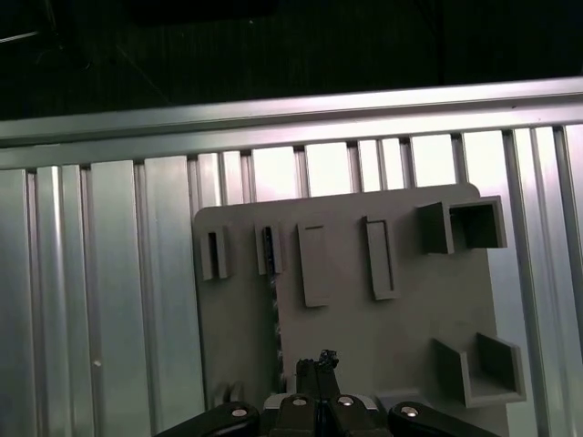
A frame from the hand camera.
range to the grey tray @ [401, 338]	25.4cm
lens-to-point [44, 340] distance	25.4cm
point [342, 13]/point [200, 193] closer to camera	point [200, 193]
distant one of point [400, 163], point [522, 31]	point [522, 31]
